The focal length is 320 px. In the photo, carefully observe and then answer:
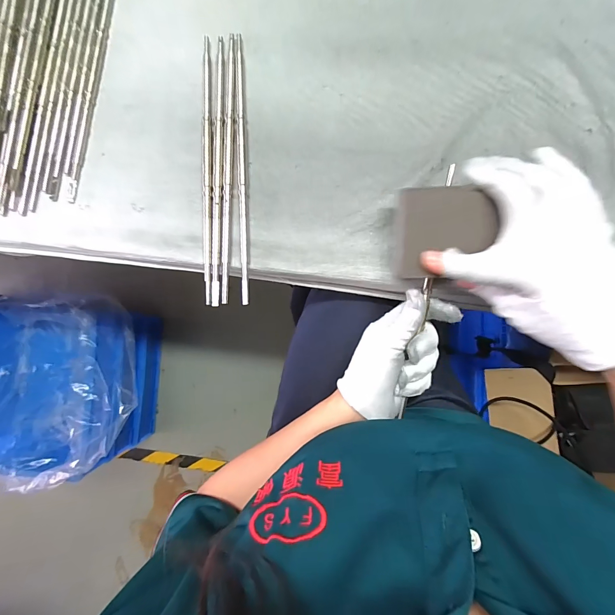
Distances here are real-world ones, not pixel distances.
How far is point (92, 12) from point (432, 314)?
450 mm

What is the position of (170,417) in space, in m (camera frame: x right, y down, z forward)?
(-0.445, 0.358, 1.048)

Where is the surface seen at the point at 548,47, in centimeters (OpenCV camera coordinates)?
(21.9, -23.6, 29.3)

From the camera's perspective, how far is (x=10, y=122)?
12.39 inches

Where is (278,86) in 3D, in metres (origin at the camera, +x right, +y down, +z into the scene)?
(-0.028, -0.216, 0.315)

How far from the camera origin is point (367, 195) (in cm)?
29.7

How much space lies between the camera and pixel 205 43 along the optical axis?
0.317 meters

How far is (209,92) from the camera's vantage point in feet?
1.027

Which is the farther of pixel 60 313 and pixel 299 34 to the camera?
pixel 60 313

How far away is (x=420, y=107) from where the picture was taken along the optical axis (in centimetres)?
30.0

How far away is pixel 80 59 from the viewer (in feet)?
1.064

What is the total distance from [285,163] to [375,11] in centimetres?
16.8

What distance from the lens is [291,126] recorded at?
0.310m

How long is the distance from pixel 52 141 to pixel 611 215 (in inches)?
20.63

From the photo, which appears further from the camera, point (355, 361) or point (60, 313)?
point (60, 313)

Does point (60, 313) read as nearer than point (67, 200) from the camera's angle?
No

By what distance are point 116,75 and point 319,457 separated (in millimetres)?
409

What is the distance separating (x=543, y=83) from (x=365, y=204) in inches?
7.59

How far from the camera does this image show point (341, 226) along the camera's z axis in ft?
0.974

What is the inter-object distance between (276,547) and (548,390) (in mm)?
533

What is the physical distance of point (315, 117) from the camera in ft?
1.011
